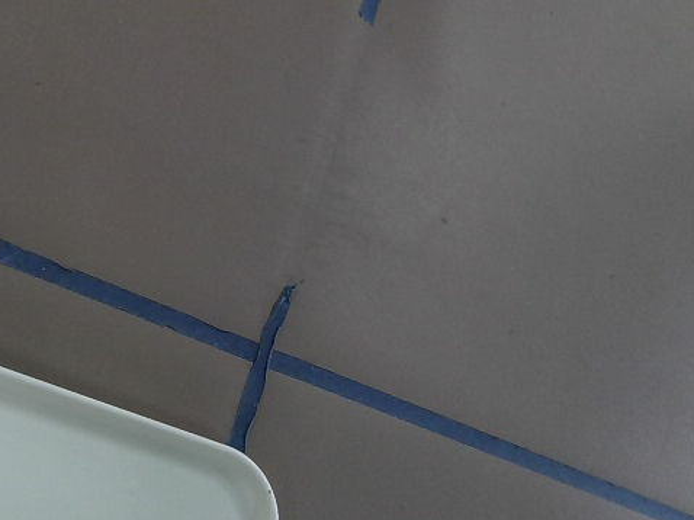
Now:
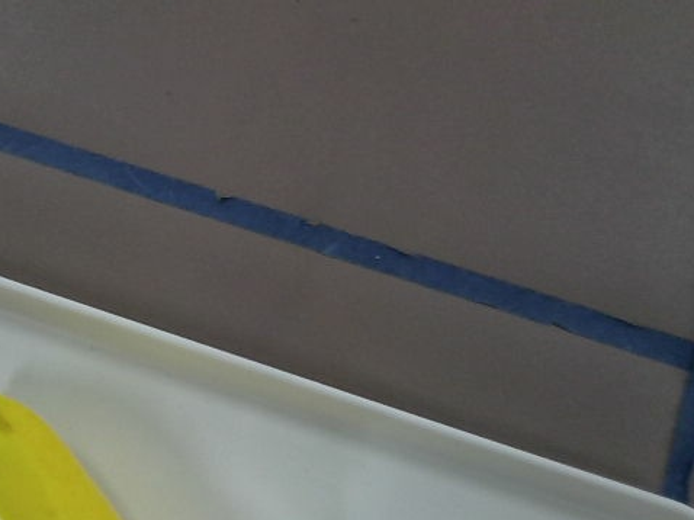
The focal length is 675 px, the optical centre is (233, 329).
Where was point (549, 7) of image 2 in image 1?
[186, 97]
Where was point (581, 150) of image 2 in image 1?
[198, 204]
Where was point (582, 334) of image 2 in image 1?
[186, 334]
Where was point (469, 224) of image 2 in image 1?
[114, 250]
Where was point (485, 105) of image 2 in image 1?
[134, 163]
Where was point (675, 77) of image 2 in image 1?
[265, 161]
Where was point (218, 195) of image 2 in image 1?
out of view
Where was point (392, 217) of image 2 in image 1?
[57, 239]
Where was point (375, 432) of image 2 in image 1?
[29, 399]
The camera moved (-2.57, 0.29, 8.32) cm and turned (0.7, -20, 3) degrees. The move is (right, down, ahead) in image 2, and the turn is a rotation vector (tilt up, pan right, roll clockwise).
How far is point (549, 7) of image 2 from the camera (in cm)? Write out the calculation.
In image 1: (186, 97)
Lens distortion: small
Without the rotation = (186, 97) rotated by (-0.7, 20, -3) degrees = (414, 95)
Parallax in x = 414 - 549 = -135 px
Pixels from centre = 414 - 233 = 181 px
Depth = (focal length × move right - pixels from centre × move ahead) / parallax = (675 × (-2.57) - 181 × 8.32) / (-135) = (-1734.75 - 1505.92) / (-135) = -3240.67 / (-135) = 24.0 cm
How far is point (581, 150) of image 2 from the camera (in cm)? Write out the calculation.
In image 1: (198, 204)
Lens distortion: small
Without the rotation = (198, 204) rotated by (-0.7, 20, -3) degrees = (433, 203)
Parallax in x = 433 - 581 = -148 px
Pixels from centre = 433 - 233 = 200 px
Depth = (focal length × move right - pixels from centre × move ahead) / parallax = (675 × (-2.57) - 200 × 8.32) / (-148) = (-1734.75 - 1664) / (-148) = -3398.75 / (-148) = 23.0 cm
